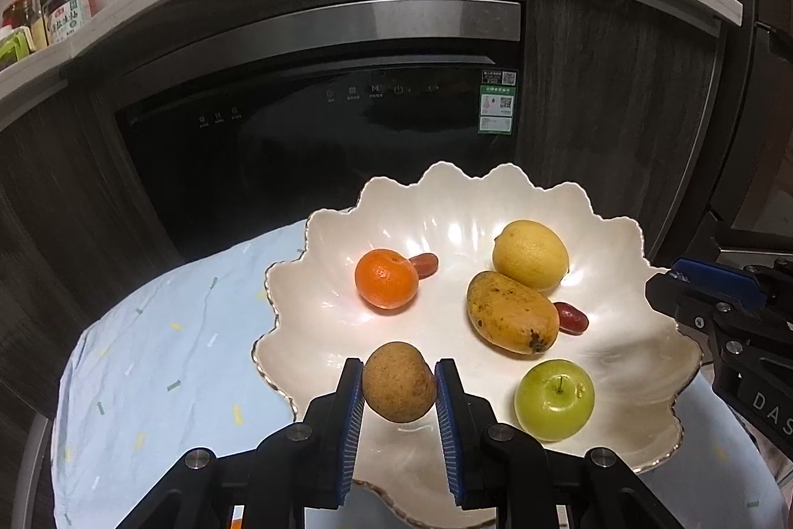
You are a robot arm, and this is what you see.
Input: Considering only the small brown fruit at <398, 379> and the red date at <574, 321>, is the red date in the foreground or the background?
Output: The background
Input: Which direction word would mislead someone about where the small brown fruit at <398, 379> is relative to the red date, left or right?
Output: Right
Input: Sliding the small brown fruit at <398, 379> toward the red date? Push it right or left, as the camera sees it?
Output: Right
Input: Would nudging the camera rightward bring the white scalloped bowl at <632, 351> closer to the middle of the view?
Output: Yes
